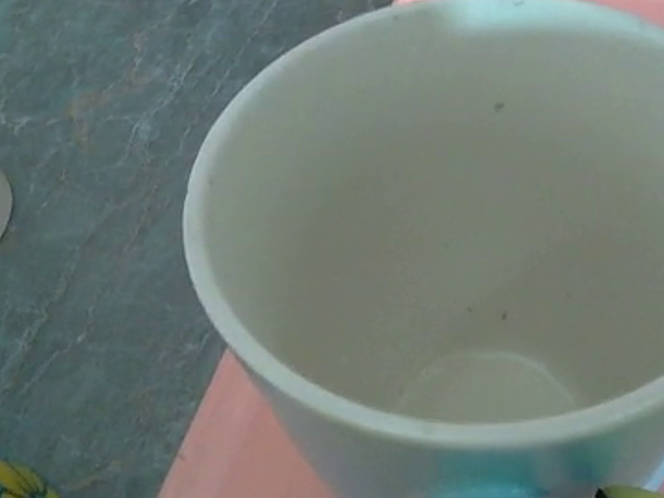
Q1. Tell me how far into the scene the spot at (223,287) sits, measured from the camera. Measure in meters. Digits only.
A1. 0.100

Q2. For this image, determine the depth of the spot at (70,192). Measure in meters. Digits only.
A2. 0.275

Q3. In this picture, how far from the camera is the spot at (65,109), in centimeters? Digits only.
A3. 30.7

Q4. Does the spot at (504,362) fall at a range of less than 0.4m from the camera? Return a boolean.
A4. True

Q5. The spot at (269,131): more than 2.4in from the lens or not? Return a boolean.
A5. True

